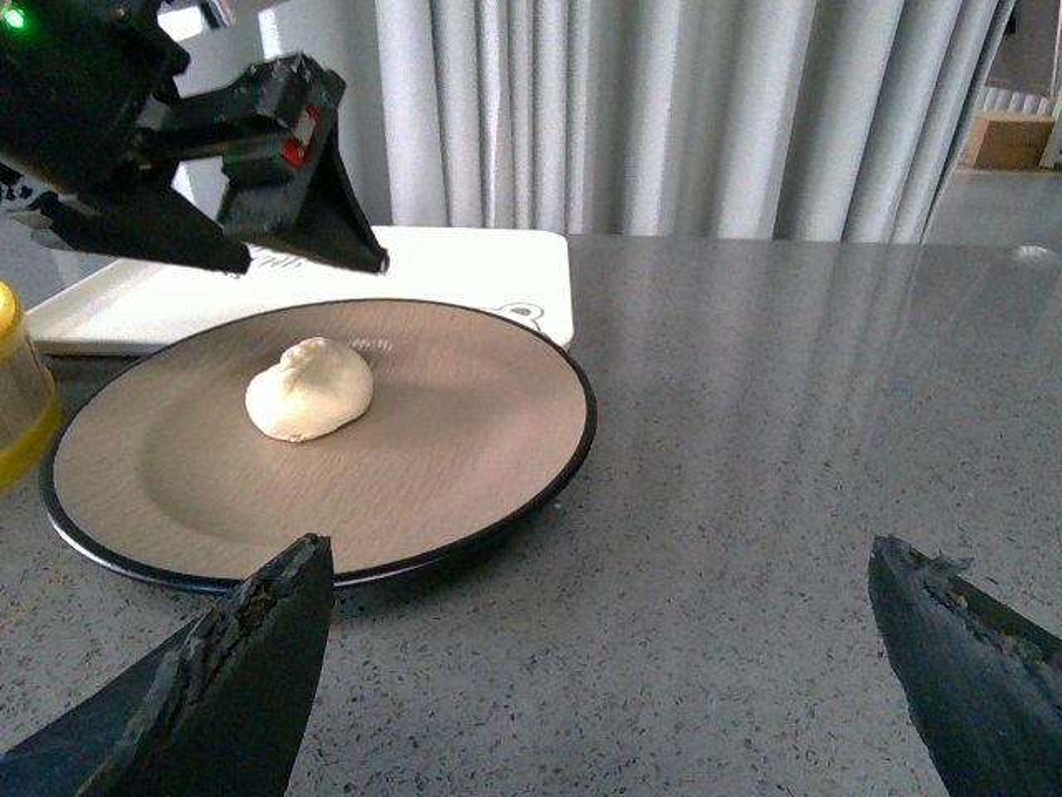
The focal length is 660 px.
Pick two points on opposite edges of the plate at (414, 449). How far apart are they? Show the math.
Actual size ≈ 21.2 cm
Opposite edges: (43, 499), (593, 394)
Size in the image = √((593 − 43)² + (499 − 394)²) = 560 px
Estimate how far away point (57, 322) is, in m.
0.466
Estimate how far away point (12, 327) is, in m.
0.322
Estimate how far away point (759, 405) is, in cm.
39.1
